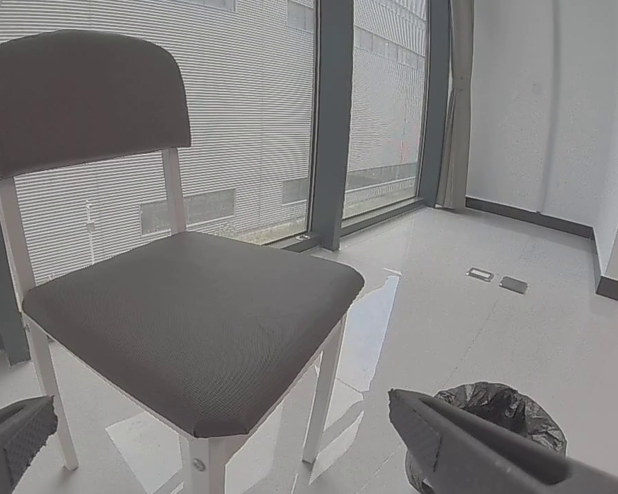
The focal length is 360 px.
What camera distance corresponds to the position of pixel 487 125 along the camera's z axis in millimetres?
2863

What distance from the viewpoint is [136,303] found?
395 mm

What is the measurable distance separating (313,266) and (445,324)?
0.927m

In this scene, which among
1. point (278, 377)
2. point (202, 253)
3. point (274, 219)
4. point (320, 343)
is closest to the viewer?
point (278, 377)

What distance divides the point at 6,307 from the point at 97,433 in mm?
421

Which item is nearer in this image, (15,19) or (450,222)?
(15,19)

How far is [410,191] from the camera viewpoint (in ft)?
9.658

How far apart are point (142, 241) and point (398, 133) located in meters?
1.990

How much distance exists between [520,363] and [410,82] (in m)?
2.095

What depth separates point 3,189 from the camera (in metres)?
0.360

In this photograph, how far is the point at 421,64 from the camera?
2.617 metres

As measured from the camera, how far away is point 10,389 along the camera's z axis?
66.0 centimetres

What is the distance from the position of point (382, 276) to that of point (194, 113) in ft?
3.480

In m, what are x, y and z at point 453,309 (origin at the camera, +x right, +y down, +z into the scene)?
(0.574, 0.244, 1.420)

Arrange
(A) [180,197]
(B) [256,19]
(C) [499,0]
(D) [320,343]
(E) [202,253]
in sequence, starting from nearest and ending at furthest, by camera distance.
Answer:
(D) [320,343], (E) [202,253], (A) [180,197], (B) [256,19], (C) [499,0]

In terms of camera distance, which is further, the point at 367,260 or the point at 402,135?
the point at 402,135

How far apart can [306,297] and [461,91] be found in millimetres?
2865

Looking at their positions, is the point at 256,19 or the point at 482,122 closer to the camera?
the point at 256,19

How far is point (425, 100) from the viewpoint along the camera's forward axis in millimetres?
2800

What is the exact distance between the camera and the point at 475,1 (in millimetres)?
2571

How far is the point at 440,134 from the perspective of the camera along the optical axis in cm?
284.9

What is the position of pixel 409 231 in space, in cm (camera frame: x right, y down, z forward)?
(64.5, -9.2, 234.2)

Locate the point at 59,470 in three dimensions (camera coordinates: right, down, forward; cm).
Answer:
(-45.7, 46.1, 53.0)
